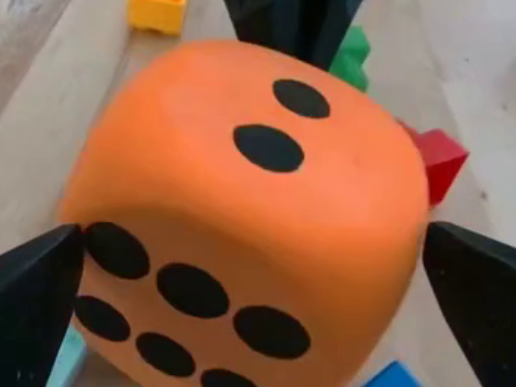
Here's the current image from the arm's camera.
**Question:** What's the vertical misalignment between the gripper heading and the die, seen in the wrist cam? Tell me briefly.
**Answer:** Looks like 1.2 cm up.

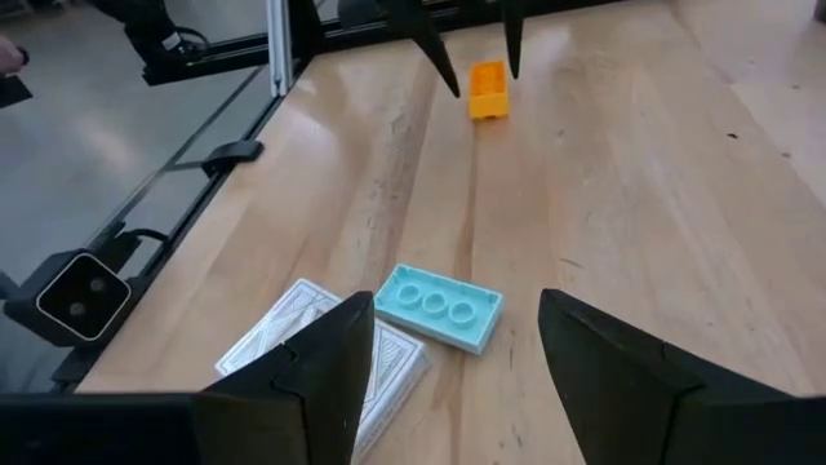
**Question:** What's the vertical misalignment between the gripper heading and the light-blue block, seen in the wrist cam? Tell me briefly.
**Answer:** Looks like 5.7 cm down.

